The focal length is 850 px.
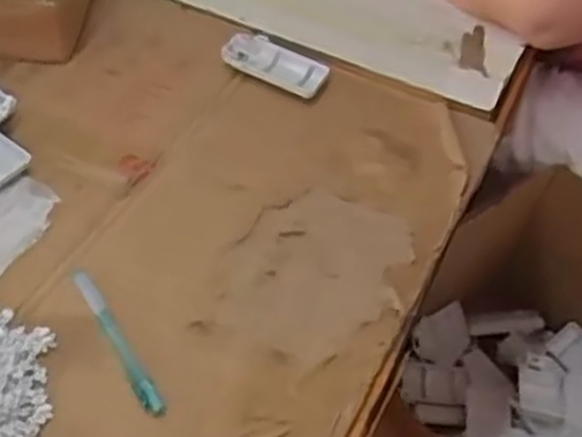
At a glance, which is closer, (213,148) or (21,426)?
(21,426)

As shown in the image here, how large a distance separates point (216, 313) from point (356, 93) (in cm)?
27.0

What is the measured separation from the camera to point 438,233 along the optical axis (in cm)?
65.9

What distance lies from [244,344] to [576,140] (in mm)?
458

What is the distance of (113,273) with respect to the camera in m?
0.590

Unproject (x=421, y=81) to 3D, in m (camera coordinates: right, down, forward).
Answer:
(0.115, -0.123, 0.776)

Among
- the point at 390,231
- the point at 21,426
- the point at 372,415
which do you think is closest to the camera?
the point at 21,426

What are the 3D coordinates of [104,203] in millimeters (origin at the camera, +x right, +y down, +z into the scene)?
(-144, -11, 643)

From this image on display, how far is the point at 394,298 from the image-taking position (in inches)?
23.89

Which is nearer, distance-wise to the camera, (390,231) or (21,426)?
(21,426)

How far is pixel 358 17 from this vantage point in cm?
81.4

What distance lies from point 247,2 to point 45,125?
246 mm

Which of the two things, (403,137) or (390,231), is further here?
(403,137)

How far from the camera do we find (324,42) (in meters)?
0.791

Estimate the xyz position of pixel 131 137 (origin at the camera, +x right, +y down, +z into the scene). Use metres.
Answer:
(-0.132, -0.066, 0.690)

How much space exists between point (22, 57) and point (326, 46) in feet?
0.896

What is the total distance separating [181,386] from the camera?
0.541 meters

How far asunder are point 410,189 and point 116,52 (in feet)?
0.944

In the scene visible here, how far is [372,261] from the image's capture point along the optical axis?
2.086 ft

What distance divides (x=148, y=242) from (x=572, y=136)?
18.33 inches

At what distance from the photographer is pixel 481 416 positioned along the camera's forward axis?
87.5cm

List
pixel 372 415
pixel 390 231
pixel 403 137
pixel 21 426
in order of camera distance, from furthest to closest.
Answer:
pixel 403 137
pixel 390 231
pixel 372 415
pixel 21 426

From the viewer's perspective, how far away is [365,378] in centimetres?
57.2
